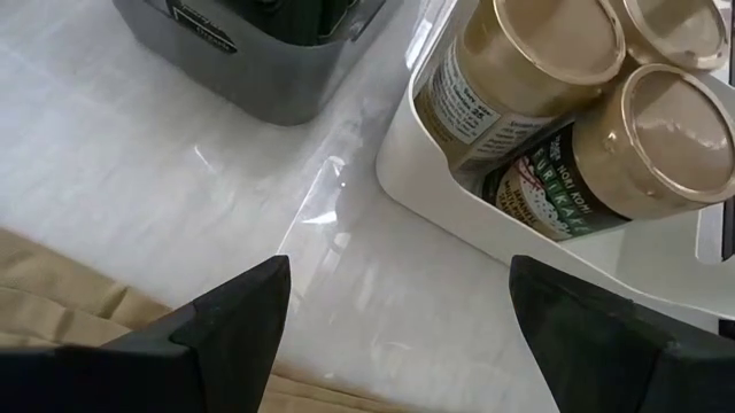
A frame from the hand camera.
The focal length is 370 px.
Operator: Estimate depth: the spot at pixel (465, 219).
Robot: 199 mm
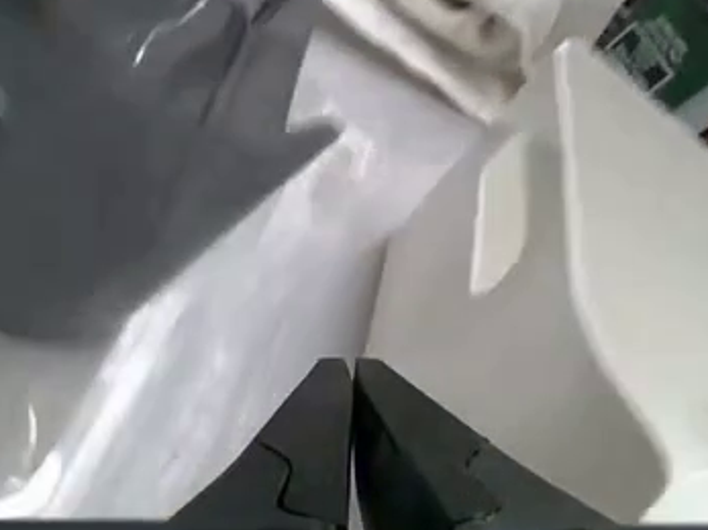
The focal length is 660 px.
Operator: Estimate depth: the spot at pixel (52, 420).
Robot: 134 mm
